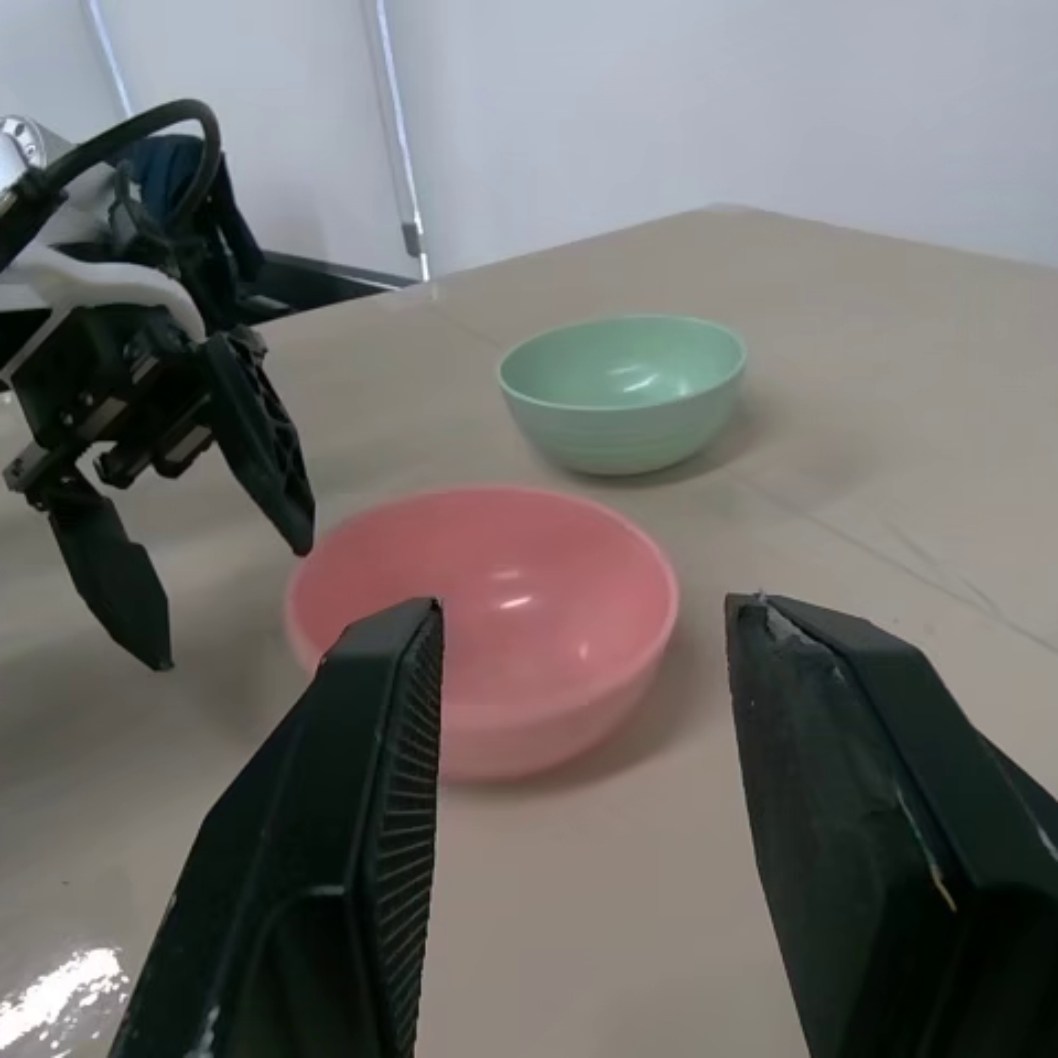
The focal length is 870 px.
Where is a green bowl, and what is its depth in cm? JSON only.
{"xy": [657, 408], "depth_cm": 39.6}
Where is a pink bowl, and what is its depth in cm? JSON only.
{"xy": [558, 596], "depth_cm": 33.7}
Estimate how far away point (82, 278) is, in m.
0.25
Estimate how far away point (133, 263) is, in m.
0.29
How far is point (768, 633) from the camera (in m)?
0.09
